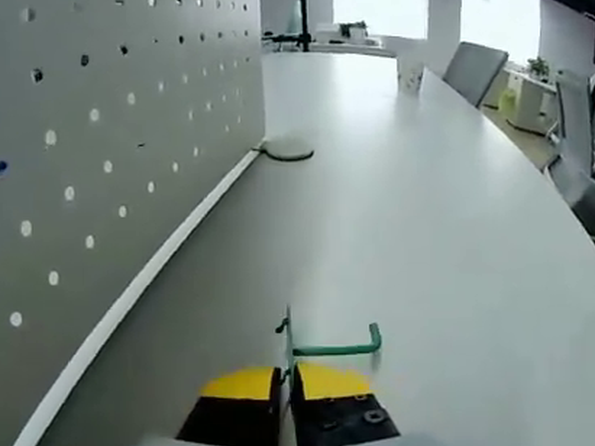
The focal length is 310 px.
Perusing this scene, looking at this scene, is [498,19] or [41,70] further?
[498,19]

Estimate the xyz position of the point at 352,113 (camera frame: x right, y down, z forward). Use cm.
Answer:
(8.7, -16.9, 45.1)

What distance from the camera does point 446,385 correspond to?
112 mm

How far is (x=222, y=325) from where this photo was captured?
142 mm

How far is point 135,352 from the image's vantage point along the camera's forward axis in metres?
0.124

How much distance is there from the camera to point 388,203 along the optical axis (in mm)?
235

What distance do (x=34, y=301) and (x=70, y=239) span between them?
0.032m

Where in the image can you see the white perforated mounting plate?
(31, 157)

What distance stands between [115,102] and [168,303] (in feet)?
0.351

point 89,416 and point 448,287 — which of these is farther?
point 448,287

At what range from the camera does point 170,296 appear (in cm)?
15.6

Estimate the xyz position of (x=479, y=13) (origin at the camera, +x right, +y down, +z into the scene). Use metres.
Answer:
(3.405, -3.789, 3.877)

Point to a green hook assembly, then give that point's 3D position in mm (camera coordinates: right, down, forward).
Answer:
(332, 349), at (16, 58, 131)

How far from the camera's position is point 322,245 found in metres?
0.193

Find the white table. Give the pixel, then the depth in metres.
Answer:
(436,232), 0.205 metres

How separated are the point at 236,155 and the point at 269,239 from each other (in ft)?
0.339

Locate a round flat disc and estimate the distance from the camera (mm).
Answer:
(287, 152), 310 mm

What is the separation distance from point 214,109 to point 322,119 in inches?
9.22

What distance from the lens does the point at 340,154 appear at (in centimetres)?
31.5

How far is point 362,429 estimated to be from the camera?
6.2cm

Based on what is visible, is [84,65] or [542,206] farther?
[542,206]
